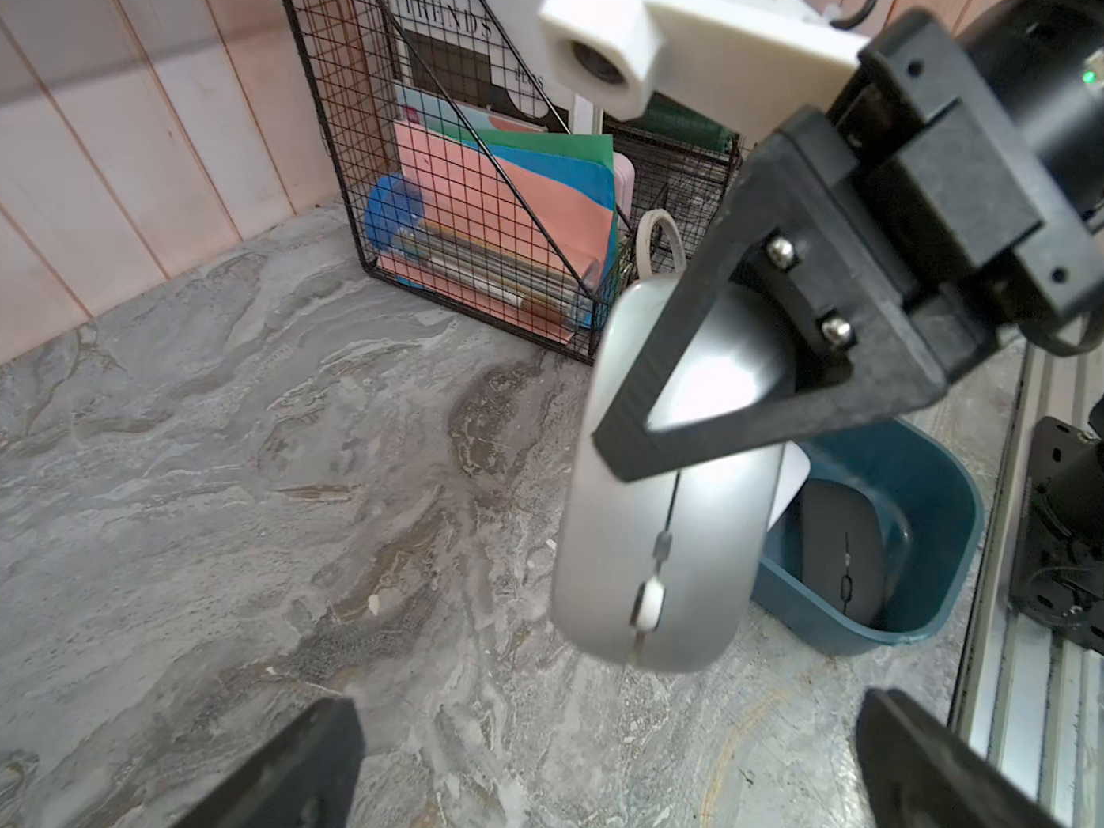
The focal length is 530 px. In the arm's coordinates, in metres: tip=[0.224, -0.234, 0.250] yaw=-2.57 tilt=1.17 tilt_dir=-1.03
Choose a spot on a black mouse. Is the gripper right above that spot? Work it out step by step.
Black mouse: pixel (840, 539)
Where the gripper would land: (577, 826)
Offset right in the image ≈ 0.173 m
Offset up in the image ≈ 0.148 m
Image right, in the arm's axes = (cos(yaw), sin(yaw)) = (cos(-2.57), sin(-2.57)) = (-0.841, -0.541)
Image up, in the arm's axes = (-sin(yaw), cos(yaw)) = (0.541, -0.841)
Move = offset right * image right + offset up * image up = 0.173 * (-0.841, -0.541) + 0.148 * (0.541, -0.841) = (-0.065, -0.218) m
New position = tip + move = (0.224, -0.234) + (-0.065, -0.218) = (0.159, -0.452) m
Length of the move = sqrt((-0.065)^2 + (-0.218)^2) = 0.227 m
Lined up (within 0.02 m)? 0.227 >= 0.02, so no
